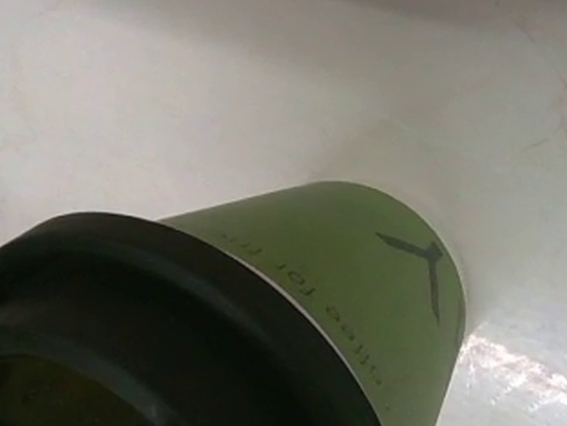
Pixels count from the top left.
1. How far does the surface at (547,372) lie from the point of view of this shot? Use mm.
About 188 mm from the camera.
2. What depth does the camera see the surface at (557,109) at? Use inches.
I'd estimate 6.8 in.
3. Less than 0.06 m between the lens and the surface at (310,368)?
no
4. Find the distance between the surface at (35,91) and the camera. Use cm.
24.5 cm from the camera.
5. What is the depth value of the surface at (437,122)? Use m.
Roughly 0.186 m from the viewpoint.
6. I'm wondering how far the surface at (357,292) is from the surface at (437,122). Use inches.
Around 2.8 in, point to point.
